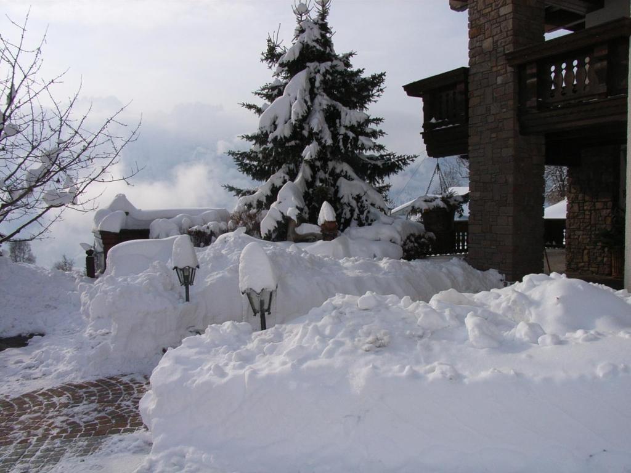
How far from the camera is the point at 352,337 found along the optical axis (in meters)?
4.03

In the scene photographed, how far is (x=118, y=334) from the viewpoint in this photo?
690 cm

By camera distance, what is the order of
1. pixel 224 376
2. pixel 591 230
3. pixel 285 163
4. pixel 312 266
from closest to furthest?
pixel 224 376 < pixel 312 266 < pixel 591 230 < pixel 285 163

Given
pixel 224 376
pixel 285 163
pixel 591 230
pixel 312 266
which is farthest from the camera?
pixel 285 163

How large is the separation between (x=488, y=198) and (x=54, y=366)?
27.4 feet

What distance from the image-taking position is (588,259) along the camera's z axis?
38.3 feet

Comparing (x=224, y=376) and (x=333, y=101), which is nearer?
(x=224, y=376)

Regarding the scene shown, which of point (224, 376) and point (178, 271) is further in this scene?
point (178, 271)

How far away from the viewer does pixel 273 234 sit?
40.4 ft

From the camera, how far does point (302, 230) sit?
11.8 m

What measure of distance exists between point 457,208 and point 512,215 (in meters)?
4.39

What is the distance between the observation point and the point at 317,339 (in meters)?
4.05

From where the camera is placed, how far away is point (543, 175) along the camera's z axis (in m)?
10.0

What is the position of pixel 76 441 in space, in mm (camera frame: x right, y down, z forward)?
(-2193, 1877, 4312)

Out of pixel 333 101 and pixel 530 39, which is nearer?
pixel 530 39

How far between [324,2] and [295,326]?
11.7m

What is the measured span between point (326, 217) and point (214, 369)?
7527 millimetres

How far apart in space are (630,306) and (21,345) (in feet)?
29.3

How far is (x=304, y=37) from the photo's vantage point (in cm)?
1321

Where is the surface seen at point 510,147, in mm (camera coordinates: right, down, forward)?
(3858, -1762, 9312)

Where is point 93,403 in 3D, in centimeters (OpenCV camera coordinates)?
(-249, 188, 528)

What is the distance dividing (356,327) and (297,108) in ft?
30.2

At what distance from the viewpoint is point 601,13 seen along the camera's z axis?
35.5 ft
